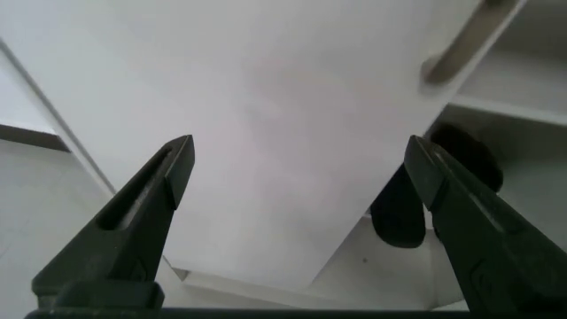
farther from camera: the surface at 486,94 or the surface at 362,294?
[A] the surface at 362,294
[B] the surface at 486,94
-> A
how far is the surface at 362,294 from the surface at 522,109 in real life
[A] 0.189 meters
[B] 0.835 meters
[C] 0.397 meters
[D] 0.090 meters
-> C
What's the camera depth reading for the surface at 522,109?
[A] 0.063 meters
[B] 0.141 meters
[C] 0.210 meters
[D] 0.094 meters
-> C
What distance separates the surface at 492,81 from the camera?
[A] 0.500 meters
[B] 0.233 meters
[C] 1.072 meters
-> B
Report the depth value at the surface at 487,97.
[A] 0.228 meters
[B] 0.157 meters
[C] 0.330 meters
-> A
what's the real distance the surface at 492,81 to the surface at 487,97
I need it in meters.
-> 0.017 meters
